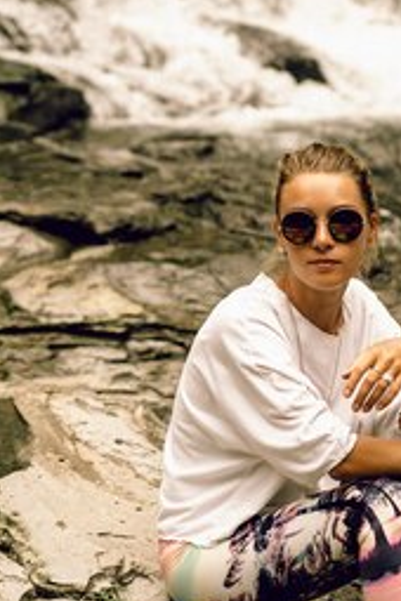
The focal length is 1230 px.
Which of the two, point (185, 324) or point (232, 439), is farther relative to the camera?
point (185, 324)

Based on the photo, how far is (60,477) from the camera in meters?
4.36

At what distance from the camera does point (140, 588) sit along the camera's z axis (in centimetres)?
379

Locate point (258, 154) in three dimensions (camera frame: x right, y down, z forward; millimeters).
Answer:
(433, -1088, 9192)

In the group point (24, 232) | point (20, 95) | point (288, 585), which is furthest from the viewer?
point (20, 95)

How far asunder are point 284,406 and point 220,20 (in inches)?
387

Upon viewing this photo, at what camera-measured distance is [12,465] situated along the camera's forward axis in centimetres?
437

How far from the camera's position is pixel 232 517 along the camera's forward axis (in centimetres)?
345

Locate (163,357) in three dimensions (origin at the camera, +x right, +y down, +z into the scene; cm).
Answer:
(-16, 26, 562)

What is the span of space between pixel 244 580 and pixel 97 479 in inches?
45.2

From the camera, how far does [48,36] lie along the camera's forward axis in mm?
12011

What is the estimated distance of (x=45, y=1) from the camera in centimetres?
1244

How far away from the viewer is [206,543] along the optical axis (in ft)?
11.4

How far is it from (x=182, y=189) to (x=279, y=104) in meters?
2.85

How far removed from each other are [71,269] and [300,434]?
3547mm

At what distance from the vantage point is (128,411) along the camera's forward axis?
4.98 m

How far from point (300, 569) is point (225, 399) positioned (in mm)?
493

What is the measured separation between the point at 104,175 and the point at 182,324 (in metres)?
2.61

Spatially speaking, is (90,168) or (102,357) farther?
(90,168)

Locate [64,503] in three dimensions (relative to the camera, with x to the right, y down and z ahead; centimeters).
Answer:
(-45, 68, 421)

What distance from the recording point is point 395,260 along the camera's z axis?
7.20m

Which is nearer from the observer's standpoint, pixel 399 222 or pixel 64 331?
pixel 64 331

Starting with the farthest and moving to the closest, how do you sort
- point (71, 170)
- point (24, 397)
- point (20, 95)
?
point (20, 95)
point (71, 170)
point (24, 397)
